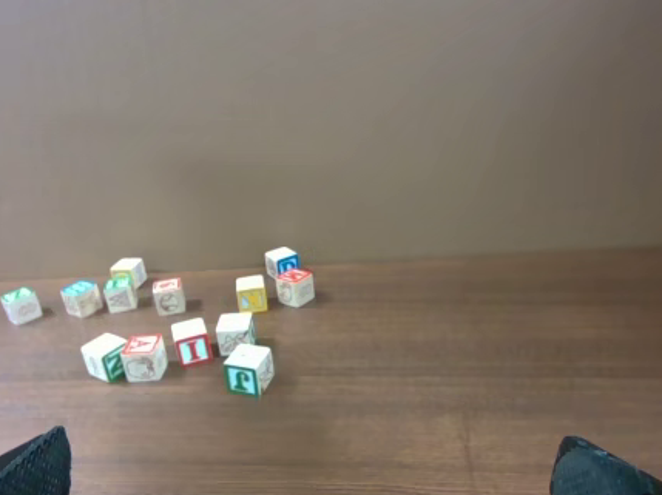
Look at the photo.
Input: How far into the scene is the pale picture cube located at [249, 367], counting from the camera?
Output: The pale picture cube located at [249, 367] sits about 0.399 metres away.
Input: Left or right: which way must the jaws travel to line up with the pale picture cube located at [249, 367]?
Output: The answer is left.
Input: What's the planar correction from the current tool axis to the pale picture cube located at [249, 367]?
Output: The in-plane displacement from the gripper axis to the pale picture cube located at [249, 367] amounts to 0.052 metres left and 0.161 metres down.
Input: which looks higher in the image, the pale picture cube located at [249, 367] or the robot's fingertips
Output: In the image, the pale picture cube located at [249, 367] appears higher than the robot's fingertips.
